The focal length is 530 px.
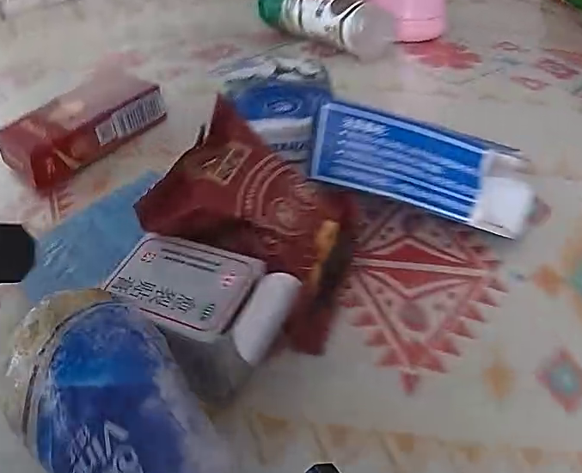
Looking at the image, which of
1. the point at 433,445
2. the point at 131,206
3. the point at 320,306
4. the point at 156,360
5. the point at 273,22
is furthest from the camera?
the point at 273,22

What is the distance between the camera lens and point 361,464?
0.480 ft

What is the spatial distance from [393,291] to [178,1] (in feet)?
1.405

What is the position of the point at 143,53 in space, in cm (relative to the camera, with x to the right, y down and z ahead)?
(-11.0, -15.0, 39.8)

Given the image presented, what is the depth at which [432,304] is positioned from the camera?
190 millimetres

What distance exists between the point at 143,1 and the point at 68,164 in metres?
0.343

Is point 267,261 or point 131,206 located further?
point 131,206

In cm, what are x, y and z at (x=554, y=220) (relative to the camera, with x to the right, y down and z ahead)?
(12.2, -1.2, 22.1)

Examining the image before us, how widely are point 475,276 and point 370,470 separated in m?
0.090

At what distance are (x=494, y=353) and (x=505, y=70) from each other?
0.769 ft

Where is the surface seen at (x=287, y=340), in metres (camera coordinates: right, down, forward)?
(-0.001, 0.036, 0.181)

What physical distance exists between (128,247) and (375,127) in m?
0.105

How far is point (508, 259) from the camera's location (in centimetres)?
20.5

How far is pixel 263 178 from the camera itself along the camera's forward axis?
17.9cm

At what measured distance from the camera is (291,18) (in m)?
0.357

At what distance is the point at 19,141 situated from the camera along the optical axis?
261mm

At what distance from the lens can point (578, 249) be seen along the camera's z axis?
8.16 inches

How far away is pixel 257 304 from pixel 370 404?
0.051 meters

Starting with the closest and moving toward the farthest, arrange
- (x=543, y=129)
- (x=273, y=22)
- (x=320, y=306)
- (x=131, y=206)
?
(x=320, y=306), (x=131, y=206), (x=543, y=129), (x=273, y=22)

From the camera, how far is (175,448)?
4.47 inches

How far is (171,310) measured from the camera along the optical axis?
0.486ft

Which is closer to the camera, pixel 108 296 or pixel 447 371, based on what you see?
pixel 108 296

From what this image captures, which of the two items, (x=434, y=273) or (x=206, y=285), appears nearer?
(x=206, y=285)
